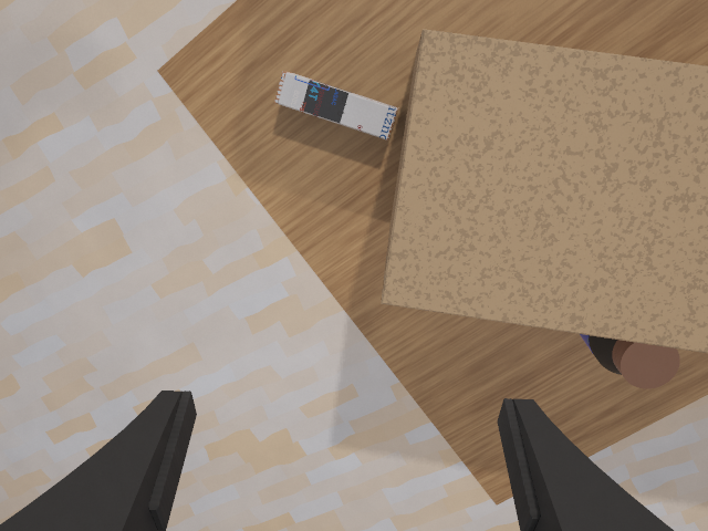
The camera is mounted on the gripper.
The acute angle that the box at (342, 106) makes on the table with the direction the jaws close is 16 deg.
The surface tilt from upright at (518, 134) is 90 deg.
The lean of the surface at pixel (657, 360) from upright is 90 deg.
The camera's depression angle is 72 deg.
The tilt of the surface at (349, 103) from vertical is 90 deg.
